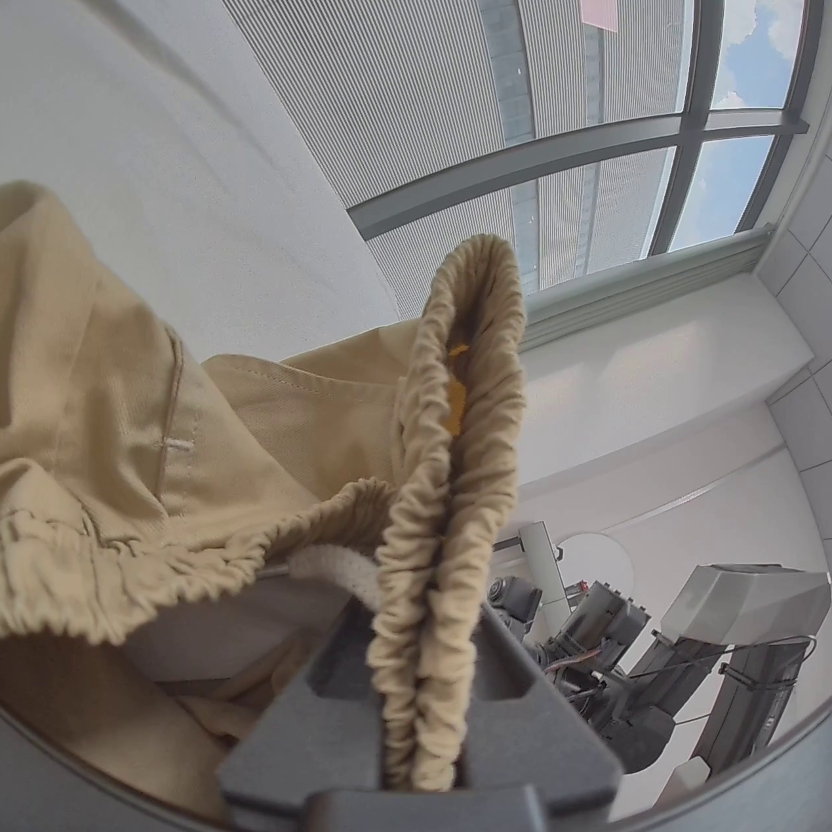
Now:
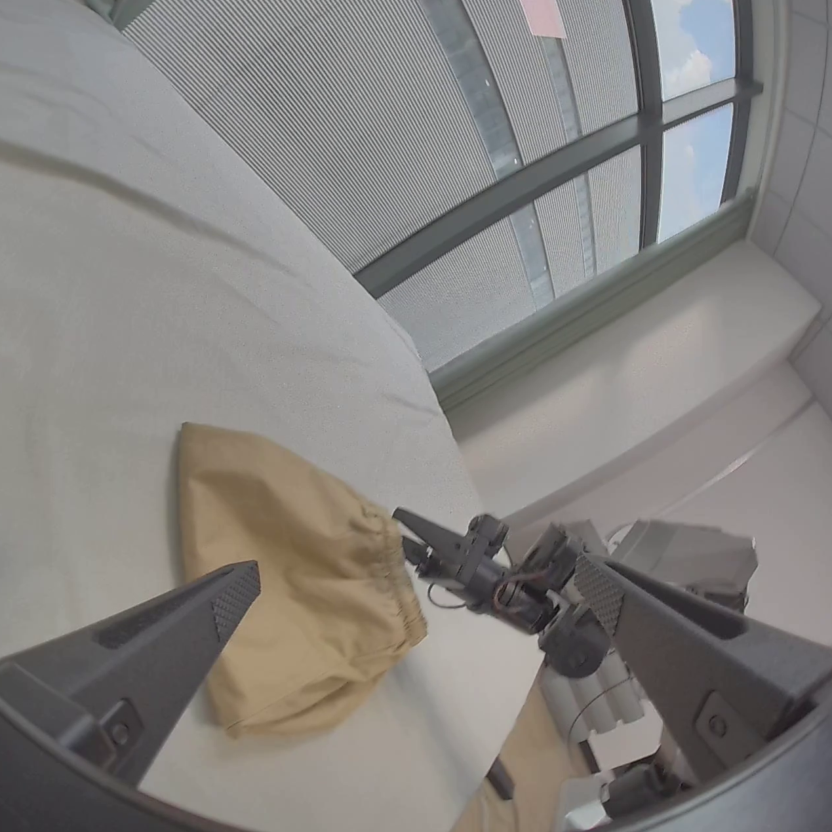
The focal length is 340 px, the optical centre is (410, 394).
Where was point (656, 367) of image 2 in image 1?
[637, 380]
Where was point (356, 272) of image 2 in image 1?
[349, 208]
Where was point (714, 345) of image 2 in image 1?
[698, 370]
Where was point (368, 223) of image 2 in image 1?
[372, 155]
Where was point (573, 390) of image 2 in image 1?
[549, 386]
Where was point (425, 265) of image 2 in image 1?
[424, 215]
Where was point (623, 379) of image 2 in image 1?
[602, 386]
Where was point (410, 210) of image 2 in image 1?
[421, 152]
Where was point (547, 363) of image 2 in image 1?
[528, 353]
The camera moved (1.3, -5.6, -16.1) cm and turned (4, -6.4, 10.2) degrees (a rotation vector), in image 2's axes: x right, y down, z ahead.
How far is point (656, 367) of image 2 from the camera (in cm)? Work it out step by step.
In image 1: (637, 380)
Lens distortion: too large to triangulate
Estimated depth ≈ 182.3 cm
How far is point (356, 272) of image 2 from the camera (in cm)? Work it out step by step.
In image 1: (349, 208)
Lens distortion: too large to triangulate
Estimated depth ≈ 147.3 cm
